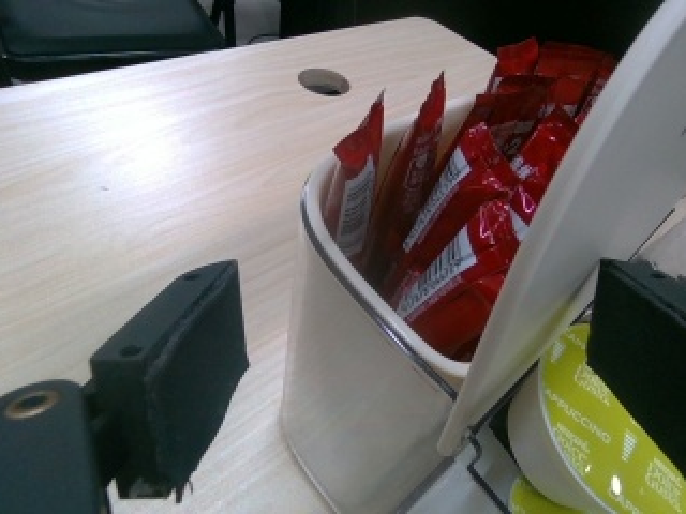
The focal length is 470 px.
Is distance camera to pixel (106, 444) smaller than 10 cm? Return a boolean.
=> True
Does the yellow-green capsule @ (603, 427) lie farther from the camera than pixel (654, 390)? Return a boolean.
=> True
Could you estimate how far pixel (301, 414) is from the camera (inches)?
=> Approximately 7.0 in.
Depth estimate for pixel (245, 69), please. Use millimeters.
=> Somewhere near 426 mm.
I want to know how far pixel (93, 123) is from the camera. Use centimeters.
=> 34.0 cm or so.
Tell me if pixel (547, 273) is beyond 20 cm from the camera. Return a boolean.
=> False
